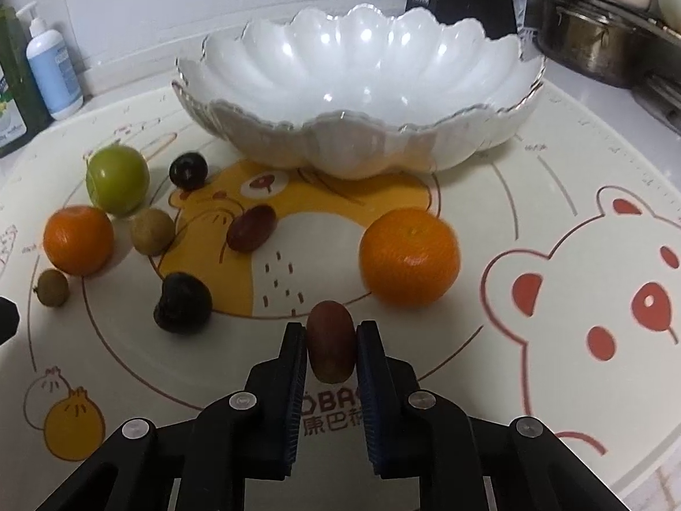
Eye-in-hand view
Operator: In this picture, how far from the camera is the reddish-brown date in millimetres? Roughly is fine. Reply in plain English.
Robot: The camera is 116 mm from the reddish-brown date.
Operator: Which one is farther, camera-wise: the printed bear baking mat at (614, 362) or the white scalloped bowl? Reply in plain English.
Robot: The white scalloped bowl is farther.
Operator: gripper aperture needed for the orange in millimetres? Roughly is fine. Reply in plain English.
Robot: I'd say 45 mm.
